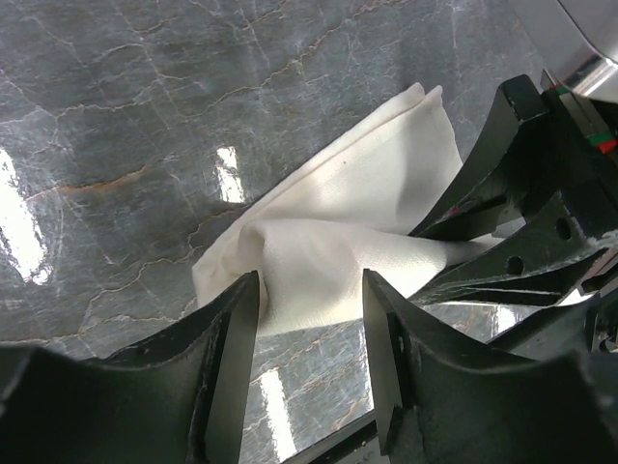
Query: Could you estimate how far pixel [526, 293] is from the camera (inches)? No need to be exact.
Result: 8 inches.
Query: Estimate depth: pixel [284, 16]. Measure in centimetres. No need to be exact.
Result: 17 centimetres.
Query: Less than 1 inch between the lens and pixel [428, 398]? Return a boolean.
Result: False
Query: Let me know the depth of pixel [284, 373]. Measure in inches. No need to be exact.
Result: 8 inches.
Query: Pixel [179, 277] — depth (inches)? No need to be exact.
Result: 7 inches.
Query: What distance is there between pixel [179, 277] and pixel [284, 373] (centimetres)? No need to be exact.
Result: 9 centimetres.
